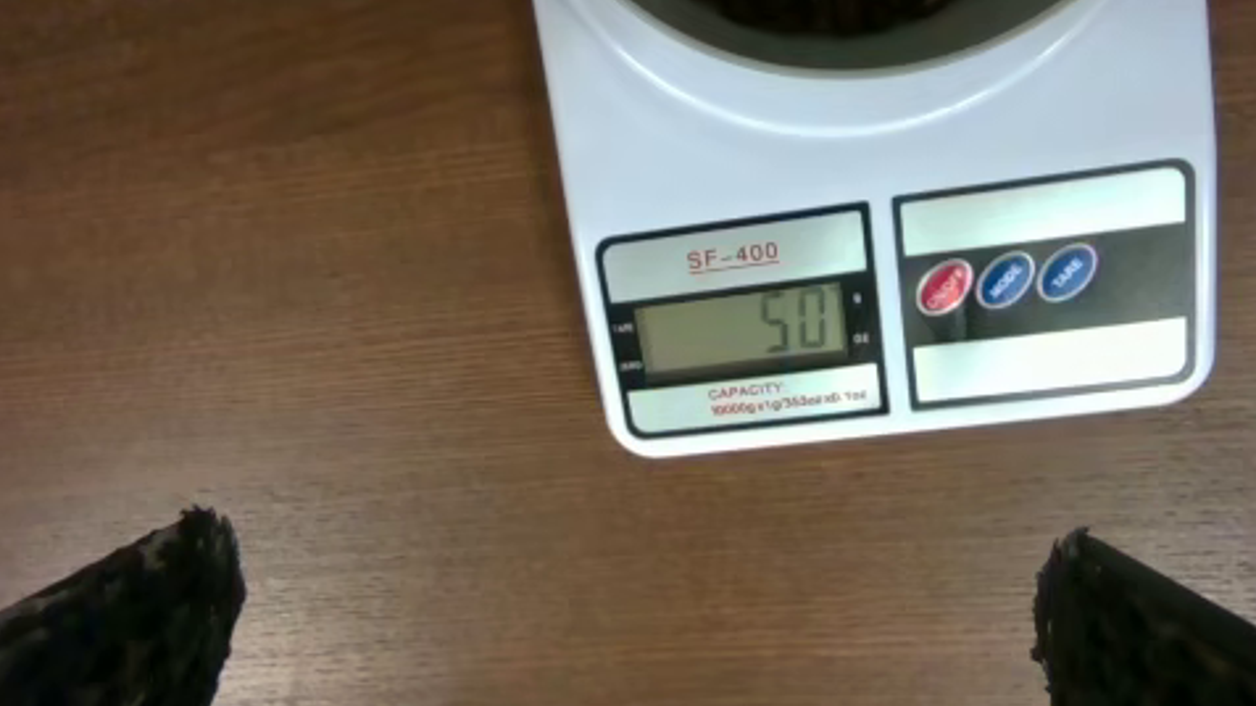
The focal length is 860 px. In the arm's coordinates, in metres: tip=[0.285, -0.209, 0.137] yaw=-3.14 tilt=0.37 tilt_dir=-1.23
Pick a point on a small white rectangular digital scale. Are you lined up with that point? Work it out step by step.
Small white rectangular digital scale: at (883, 262)
Spot straight below the gripper: (711, 350)
Offset right in the picture ≈ 0.041 m
Offset up in the picture ≈ 0.025 m
Picture right, in the arm's axes = (cos(yaw), sin(yaw)) = (cos(-3.14), sin(-3.14)) = (-1.000, -0.002)
Picture up, in the arm's axes = (-sin(yaw), cos(yaw)) = (0.002, -1.000)
Move = offset right × picture right + offset up × picture up = 0.041 × (-1.000, -0.002) + 0.025 × (0.002, -1.000) = (-0.041, -0.025) m
New position = tip + move = (0.285, -0.209) + (-0.041, -0.025) = (0.244, -0.234) m
Distance to move = √((-0.041)² + (-0.025)²) = 0.048 m
Lined up (within 0.02 m)? 0.048 ≥ 0.02, so no
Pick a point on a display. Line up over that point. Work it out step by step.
Display: at (767, 325)
Spot straight below the gripper: (711, 350)
Offset right in the picture ≈ 0.014 m
Offset up in the picture ≈ 0.008 m
Picture right, in the arm's axes = (cos(yaw), sin(yaw)) = (cos(-3.14), sin(-3.14)) = (-1.000, -0.002)
Picture up, in the arm's axes = (-sin(yaw), cos(yaw)) = (0.002, -1.000)
Move = offset right × picture right + offset up × picture up = 0.014 × (-1.000, -0.002) + 0.008 × (0.002, -1.000) = (-0.014, -0.008) m
New position = tip + move = (0.285, -0.209) + (-0.014, -0.008) = (0.271, -0.217) m
Distance to move = √((-0.014)² + (-0.008)²) = 0.016 m
Lined up to begin with (within 0.02 m)? 0.016 < 0.02, so yes
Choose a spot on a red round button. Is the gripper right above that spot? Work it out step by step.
Red round button: at (943, 293)
Spot straight below the gripper: (711, 350)
Offset right in the picture ≈ 0.057 m
Offset up in the picture ≈ 0.017 m
Picture right, in the arm's axes = (cos(yaw), sin(yaw)) = (cos(-3.14), sin(-3.14)) = (-1.000, -0.002)
Picture up, in the arm's axes = (-sin(yaw), cos(yaw)) = (0.002, -1.000)
Move = offset right × picture right + offset up × picture up = 0.057 × (-1.000, -0.002) + 0.017 × (0.002, -1.000) = (-0.057, -0.017) m
New position = tip + move = (0.285, -0.209) + (-0.057, -0.017) = (0.228, -0.226) m
Distance to move = √((-0.057)² + (-0.017)²) = 0.059 m
Lined up (within 0.02 m)? 0.059 ≥ 0.02, so no
